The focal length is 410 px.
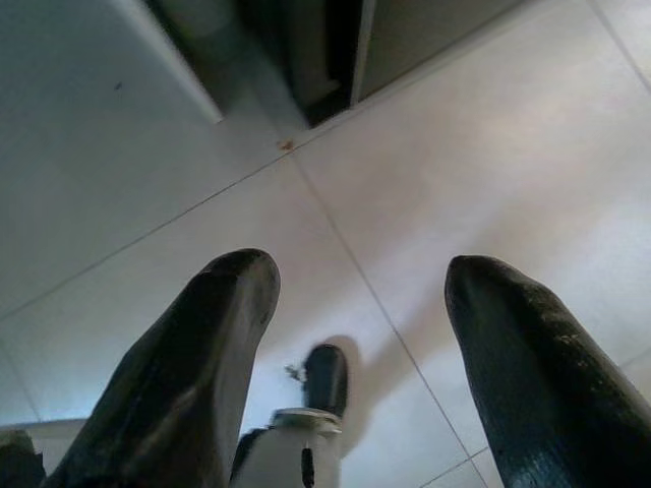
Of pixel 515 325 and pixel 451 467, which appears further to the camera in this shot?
pixel 451 467

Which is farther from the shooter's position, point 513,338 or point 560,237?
point 560,237

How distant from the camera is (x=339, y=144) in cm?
66.6

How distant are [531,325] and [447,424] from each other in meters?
0.64

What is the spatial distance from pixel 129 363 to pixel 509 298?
6.4 cm

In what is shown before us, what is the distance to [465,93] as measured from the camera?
2.219 ft

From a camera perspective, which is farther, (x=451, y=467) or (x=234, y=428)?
(x=451, y=467)

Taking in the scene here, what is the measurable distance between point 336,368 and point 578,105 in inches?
23.07

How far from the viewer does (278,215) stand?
2.168 ft

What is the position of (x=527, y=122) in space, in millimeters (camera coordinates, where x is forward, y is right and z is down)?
(678, 329, -196)

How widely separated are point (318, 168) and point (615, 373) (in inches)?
24.51

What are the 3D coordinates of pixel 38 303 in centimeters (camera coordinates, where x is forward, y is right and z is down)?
(66.1, -47.0, 10.2)

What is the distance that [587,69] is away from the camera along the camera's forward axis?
69.2 cm

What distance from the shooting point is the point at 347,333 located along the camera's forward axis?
642mm

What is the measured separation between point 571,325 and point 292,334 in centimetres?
60.0

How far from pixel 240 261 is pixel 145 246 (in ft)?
2.10

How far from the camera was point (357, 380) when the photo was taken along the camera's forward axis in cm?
63.9

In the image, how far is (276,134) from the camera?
0.67m

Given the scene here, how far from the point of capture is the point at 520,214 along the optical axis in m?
0.66

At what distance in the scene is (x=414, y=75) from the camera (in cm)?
67.5

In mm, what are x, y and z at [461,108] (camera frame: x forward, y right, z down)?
(673, 218, -217)
